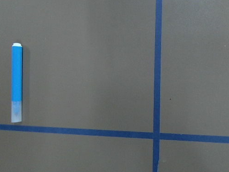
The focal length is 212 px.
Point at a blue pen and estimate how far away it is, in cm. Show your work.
Position in the image: (17, 83)
Edge pixels: (16, 122), (17, 43)
Apparent size = √((17 − 16)² + (122 − 43)²) = 79 px
Actual size ≈ 13.6 cm
Distance from the camera = focal length × actual size ÷ apparent size = 212 × 13.6 ÷ 79 = 36.5 cm
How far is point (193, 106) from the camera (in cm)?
32.4
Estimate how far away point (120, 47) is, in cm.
34.4
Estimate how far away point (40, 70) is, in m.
0.36
